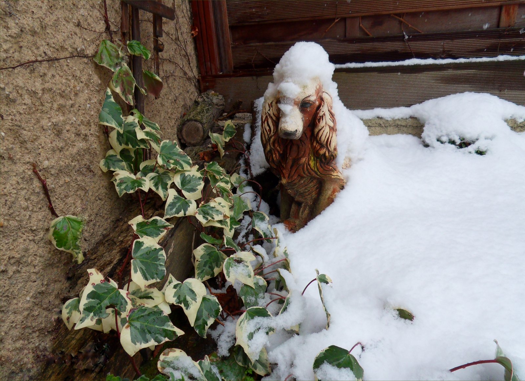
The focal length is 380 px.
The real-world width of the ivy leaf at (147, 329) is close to eight centimetres.
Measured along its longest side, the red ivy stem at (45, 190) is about nine centimetres.
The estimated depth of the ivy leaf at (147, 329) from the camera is fifty-four centimetres.
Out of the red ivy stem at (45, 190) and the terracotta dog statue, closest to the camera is the red ivy stem.
